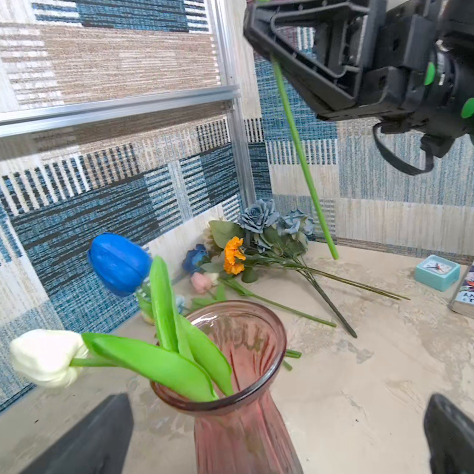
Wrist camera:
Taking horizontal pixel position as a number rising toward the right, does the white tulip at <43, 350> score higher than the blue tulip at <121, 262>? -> No
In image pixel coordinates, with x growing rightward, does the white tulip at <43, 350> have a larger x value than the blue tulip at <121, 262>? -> No
